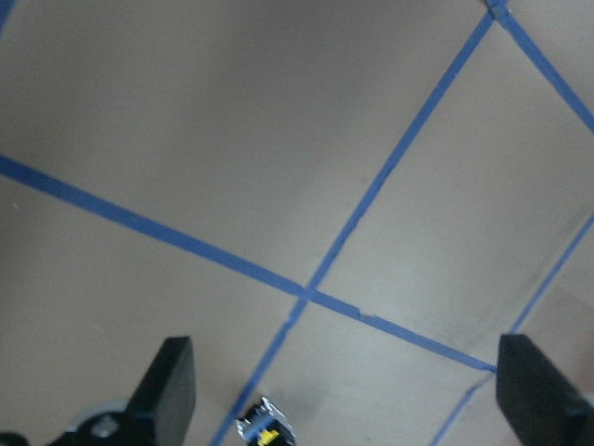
lens-to-pixel (449, 18) distance ... 32.4cm
pixel (151, 102) camera distance ... 27.7cm
pixel (199, 192) depth (from camera) ... 31.0cm
farther one between pixel (541, 21) and pixel (130, 115) ... Pixel (541, 21)
farther from viewpoint pixel (436, 366) vs pixel (136, 313) ... Pixel (436, 366)
real distance pixel (136, 313) to pixel (449, 18) ... 27.6cm
distance from pixel (436, 366) to pixel (199, 192) ... 29.3cm
